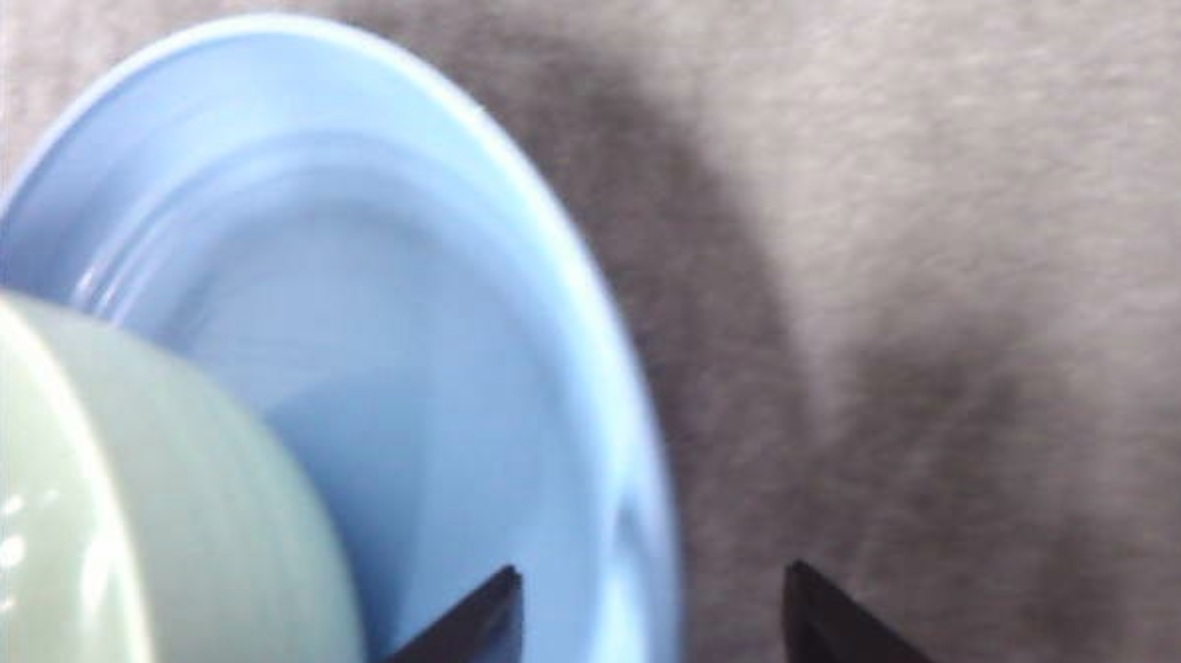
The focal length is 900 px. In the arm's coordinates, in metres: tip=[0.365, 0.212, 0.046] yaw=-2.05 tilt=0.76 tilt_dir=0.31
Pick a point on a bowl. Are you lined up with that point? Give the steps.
Bowl: pixel (180, 616)
Where the gripper would land if lowered straight down: (658, 595)
Offset right in the image: about -0.036 m
Offset up in the image: about -0.001 m
Image right, in the arm's axes = (cos(yaw), sin(yaw)) = (cos(-2.05), sin(-2.05)) = (-0.461, -0.887)
Image up, in the arm's axes = (-sin(yaw), cos(yaw)) = (0.887, -0.461)
Move = offset right * image right + offset up * image up = -0.036 * (-0.461, -0.887) + (-0.001) * (0.887, -0.461) = (0.016, 0.032) m
Target = tip + move = (0.365, 0.212) + (0.016, 0.032) = (0.381, 0.244) m
Length of the move = sqrt(0.016^2 + 0.032^2) = 0.036 m
Lined up (within 0.02 m)? 0.036 >= 0.02, so no
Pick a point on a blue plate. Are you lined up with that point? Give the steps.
Blue plate: pixel (271, 198)
Where the gripper would land if lowered straight down: (658, 595)
Offset right in the image: about -0.094 m
Offset up in the image: about 0.073 m
Image right, in the arm's axes = (cos(yaw), sin(yaw)) = (cos(-2.05), sin(-2.05)) = (-0.461, -0.887)
Image up, in the arm's axes = (-sin(yaw), cos(yaw)) = (0.887, -0.461)
Move = offset right * image right + offset up * image up = -0.094 * (-0.461, -0.887) + 0.073 * (0.887, -0.461) = (0.108, 0.050) m
Target = tip + move = (0.365, 0.212) + (0.108, 0.050) = (0.473, 0.262) m
Length of the move = sqrt(0.108^2 + 0.050^2) = 0.119 m
Lined up (within 0.02 m)? 0.119 >= 0.02, so no
